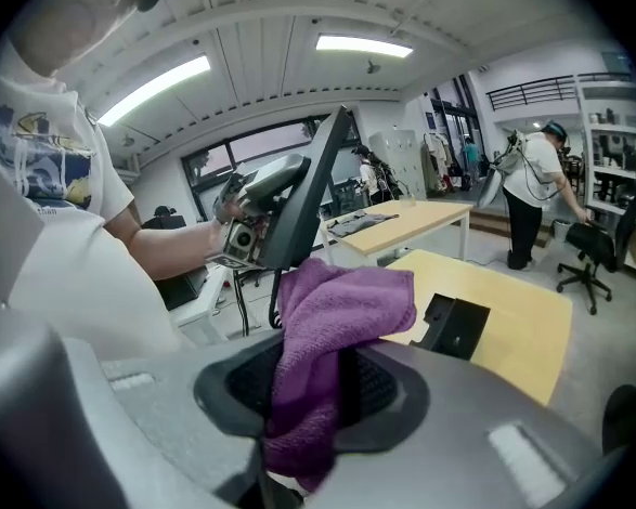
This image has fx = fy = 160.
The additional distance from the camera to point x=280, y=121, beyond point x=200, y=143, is one foot.
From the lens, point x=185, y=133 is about six feet away.
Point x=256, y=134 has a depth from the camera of eight feet.
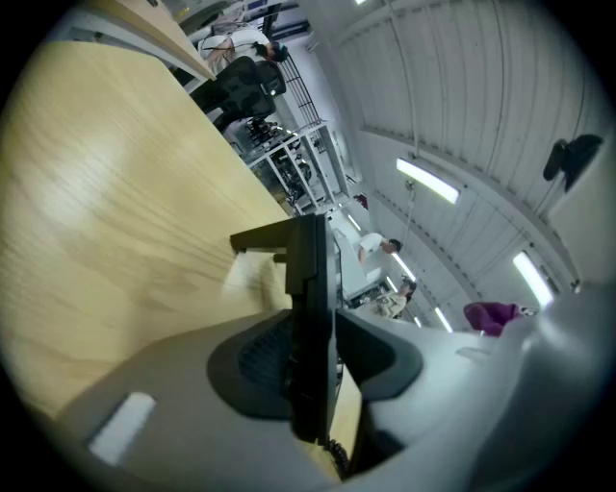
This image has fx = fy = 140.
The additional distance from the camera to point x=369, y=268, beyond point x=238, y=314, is fifteen feet.
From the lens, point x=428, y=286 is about eleven feet away.
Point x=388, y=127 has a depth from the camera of seven feet.
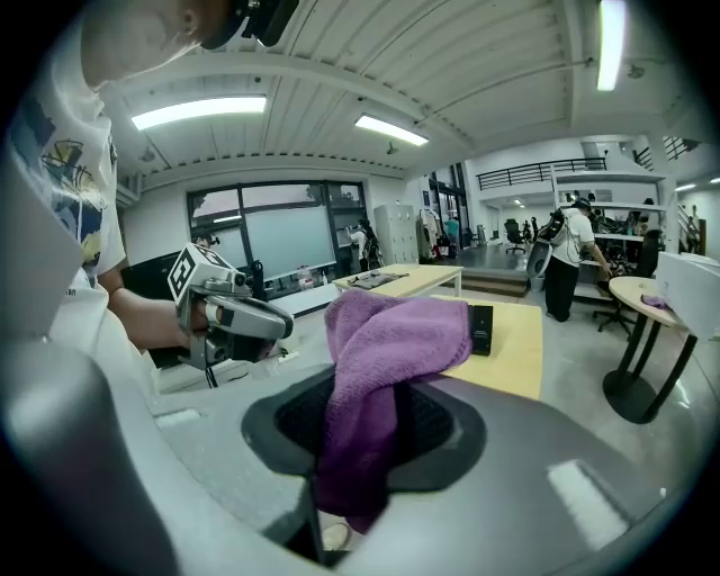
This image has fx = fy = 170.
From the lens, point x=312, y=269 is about eleven feet away.
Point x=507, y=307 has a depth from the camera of two feet.
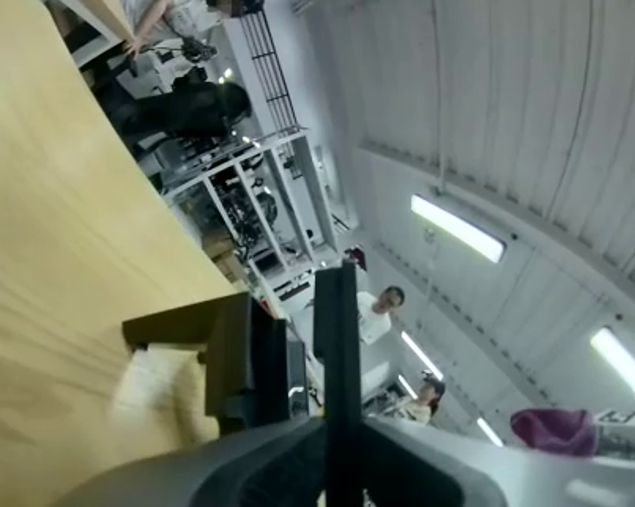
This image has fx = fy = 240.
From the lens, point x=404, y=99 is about eight feet away.
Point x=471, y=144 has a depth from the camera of six feet.
